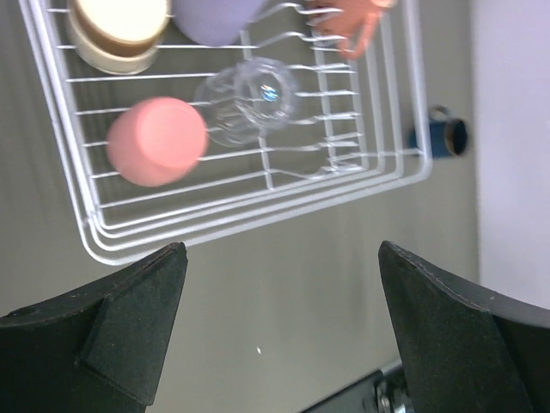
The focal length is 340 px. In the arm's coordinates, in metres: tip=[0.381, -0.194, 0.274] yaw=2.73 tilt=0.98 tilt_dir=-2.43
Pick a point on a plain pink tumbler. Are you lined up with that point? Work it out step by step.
Plain pink tumbler: pixel (157, 141)
Spot straight below the gripper: (159, 220)
Gap right in the picture ≈ -0.026 m
Gap up in the picture ≈ 0.065 m
Picture right, in the arm's axes = (cos(yaw), sin(yaw)) = (cos(2.73), sin(2.73)) = (-0.916, 0.400)
Picture up, in the arm's axes = (-sin(yaw), cos(yaw)) = (-0.400, -0.916)
Move = gap right × picture right + gap up × picture up = -0.026 × (-0.916, 0.400) + 0.065 × (-0.400, -0.916) = (-0.002, -0.070) m
Target = tip + move = (0.381, -0.194) + (-0.002, -0.070) = (0.379, -0.264) m
Distance to move = √((-0.002)² + (-0.070)²) = 0.070 m
Lined up (within 0.02 m)? 0.070 ≥ 0.02, so no
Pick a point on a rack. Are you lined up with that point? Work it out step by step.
Rack: pixel (340, 154)
Spot straight below the gripper: (159, 220)
Gap right in the picture ≈ 0.263 m
Gap up in the picture ≈ 0.088 m
Picture right, in the arm's axes = (cos(yaw), sin(yaw)) = (cos(2.73), sin(2.73)) = (-0.916, 0.400)
Picture up, in the arm's axes = (-sin(yaw), cos(yaw)) = (-0.400, -0.916)
Move = gap right × picture right + gap up × picture up = 0.263 × (-0.916, 0.400) + 0.088 × (-0.400, -0.916) = (-0.276, 0.025) m
Target = tip + move = (0.381, -0.194) + (-0.276, 0.025) = (0.105, -0.169) m
Distance to move = √((-0.276)² + 0.025²) = 0.277 m
Lined up (within 0.02 m)? 0.277 ≥ 0.02, so no
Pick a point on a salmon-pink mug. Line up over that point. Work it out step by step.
Salmon-pink mug: pixel (359, 15)
Spot straight below the gripper: (159, 220)
Gap right in the picture ≈ 0.223 m
Gap up in the picture ≈ 0.248 m
Picture right, in the arm's axes = (cos(yaw), sin(yaw)) = (cos(2.73), sin(2.73)) = (-0.916, 0.400)
Picture up, in the arm's axes = (-sin(yaw), cos(yaw)) = (-0.400, -0.916)
Move = gap right × picture right + gap up × picture up = 0.223 × (-0.916, 0.400) + 0.248 × (-0.400, -0.916) = (-0.303, -0.138) m
Target = tip + move = (0.381, -0.194) + (-0.303, -0.138) = (0.078, -0.332) m
Distance to move = √((-0.303)² + (-0.138)²) = 0.333 m
Lined up already (within 0.02 m)? 0.333 ≥ 0.02, so no
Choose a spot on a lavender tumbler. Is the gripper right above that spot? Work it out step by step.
Lavender tumbler: pixel (210, 21)
Spot straight below the gripper: (159, 220)
Gap right in the picture ≈ 0.040 m
Gap up in the picture ≈ 0.199 m
Picture right, in the arm's axes = (cos(yaw), sin(yaw)) = (cos(2.73), sin(2.73)) = (-0.916, 0.400)
Picture up, in the arm's axes = (-sin(yaw), cos(yaw)) = (-0.400, -0.916)
Move = gap right × picture right + gap up × picture up = 0.040 × (-0.916, 0.400) + 0.199 × (-0.400, -0.916) = (-0.116, -0.166) m
Target = tip + move = (0.381, -0.194) + (-0.116, -0.166) = (0.265, -0.360) m
Distance to move = √((-0.116)² + (-0.166)²) = 0.203 m
Lined up (within 0.02 m)? 0.203 ≥ 0.02, so no
